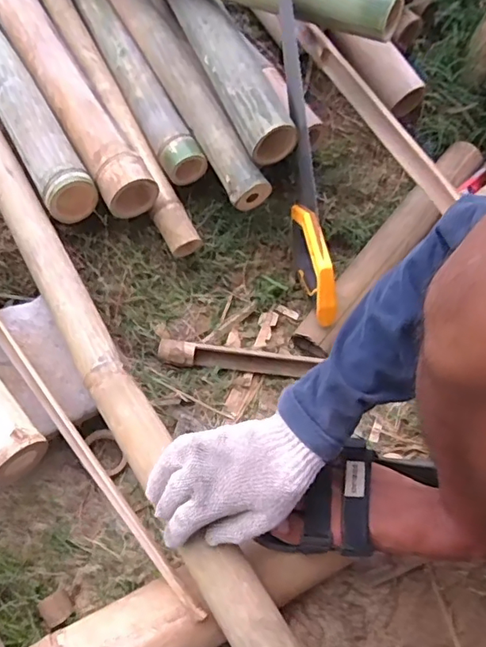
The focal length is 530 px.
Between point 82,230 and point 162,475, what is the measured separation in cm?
41.7

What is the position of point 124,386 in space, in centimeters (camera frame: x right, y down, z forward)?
(-13.2, 7.1, 57.3)

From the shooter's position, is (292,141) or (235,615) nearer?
(235,615)

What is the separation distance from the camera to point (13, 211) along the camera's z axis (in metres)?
0.679

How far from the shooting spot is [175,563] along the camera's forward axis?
20.72 inches

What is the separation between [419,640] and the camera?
0.629m

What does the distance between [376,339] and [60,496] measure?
46.1 cm

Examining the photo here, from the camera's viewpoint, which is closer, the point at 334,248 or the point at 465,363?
the point at 465,363

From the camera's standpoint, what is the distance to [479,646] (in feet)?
2.055

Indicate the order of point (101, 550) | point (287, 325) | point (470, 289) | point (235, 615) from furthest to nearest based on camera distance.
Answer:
point (287, 325), point (101, 550), point (235, 615), point (470, 289)

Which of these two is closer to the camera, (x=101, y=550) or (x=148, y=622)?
(x=148, y=622)

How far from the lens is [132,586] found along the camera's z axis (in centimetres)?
60.5

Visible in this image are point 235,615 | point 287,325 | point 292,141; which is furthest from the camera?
point 287,325

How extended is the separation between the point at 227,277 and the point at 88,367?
29.2 centimetres

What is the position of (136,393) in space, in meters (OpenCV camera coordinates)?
(-0.119, 0.079, 0.573)

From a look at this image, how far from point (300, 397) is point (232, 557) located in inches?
6.66

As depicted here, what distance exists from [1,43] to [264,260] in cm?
51.0

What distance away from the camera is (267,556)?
548mm

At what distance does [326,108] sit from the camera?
0.920 m

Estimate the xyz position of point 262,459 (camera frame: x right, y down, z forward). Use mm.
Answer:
(16, 126, 479)

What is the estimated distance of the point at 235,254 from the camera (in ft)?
2.655

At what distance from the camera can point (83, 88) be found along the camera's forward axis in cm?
74.4

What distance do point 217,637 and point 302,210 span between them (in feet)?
1.756
